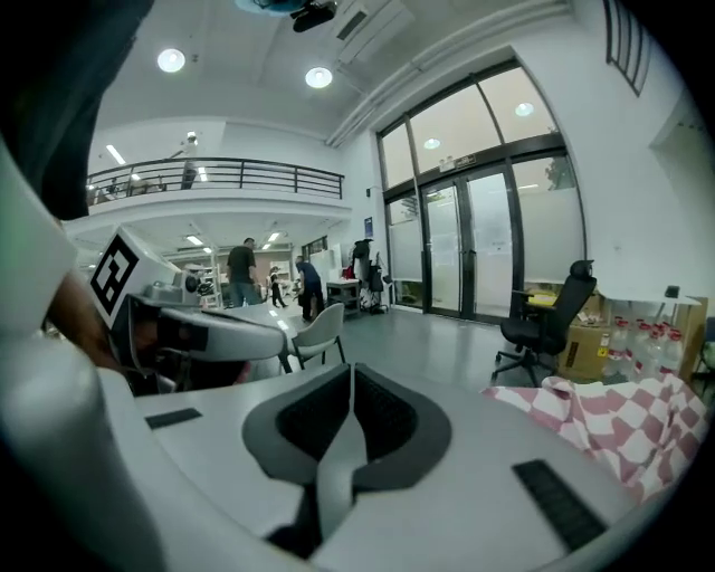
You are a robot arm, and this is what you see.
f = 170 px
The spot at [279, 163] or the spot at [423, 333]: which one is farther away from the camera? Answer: spot at [279, 163]
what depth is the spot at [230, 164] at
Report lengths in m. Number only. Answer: 2.8
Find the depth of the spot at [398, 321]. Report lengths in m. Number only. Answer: 3.0
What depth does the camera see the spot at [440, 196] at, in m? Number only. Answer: 2.7
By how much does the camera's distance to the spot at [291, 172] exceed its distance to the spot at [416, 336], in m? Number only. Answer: 1.3
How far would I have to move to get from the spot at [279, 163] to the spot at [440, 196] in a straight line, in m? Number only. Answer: 3.7
